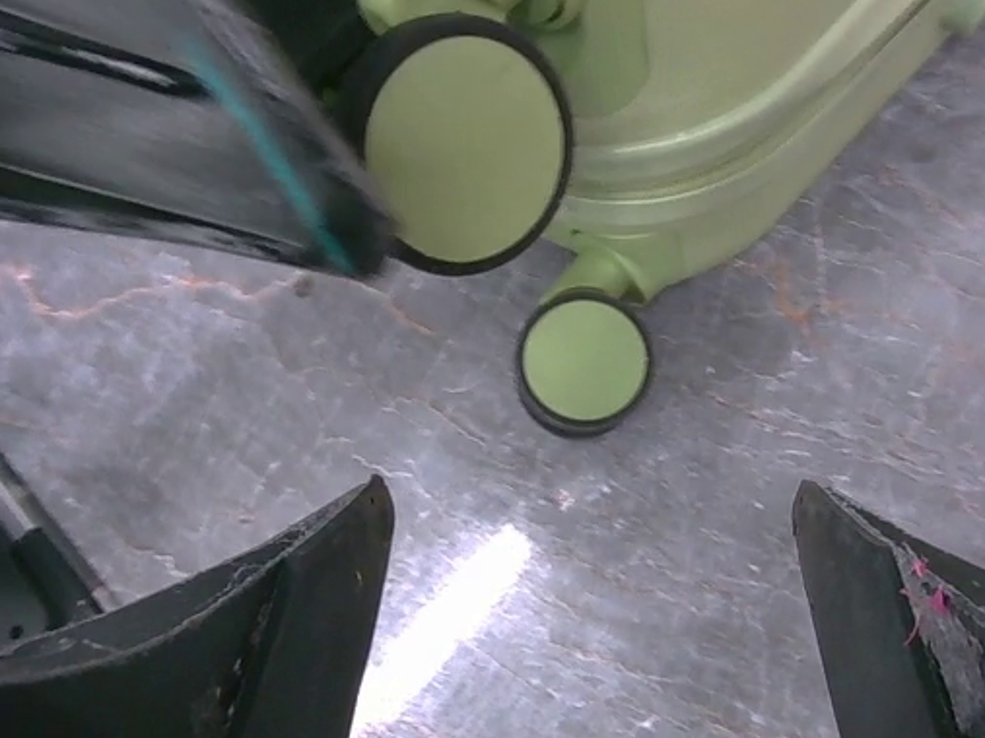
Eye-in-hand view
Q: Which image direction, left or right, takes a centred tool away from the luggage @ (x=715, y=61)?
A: left
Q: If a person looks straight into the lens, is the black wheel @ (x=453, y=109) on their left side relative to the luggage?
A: no
